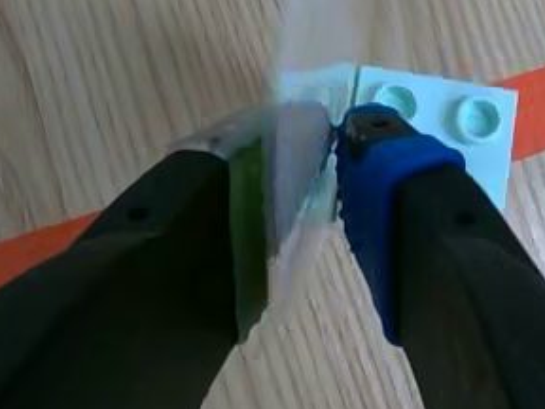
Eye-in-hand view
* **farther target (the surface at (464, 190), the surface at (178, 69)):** The surface at (178, 69)
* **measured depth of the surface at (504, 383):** 6.3 cm
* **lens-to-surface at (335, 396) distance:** 19.1 cm
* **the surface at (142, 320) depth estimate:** 8.8 cm
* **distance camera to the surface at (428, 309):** 9.1 cm
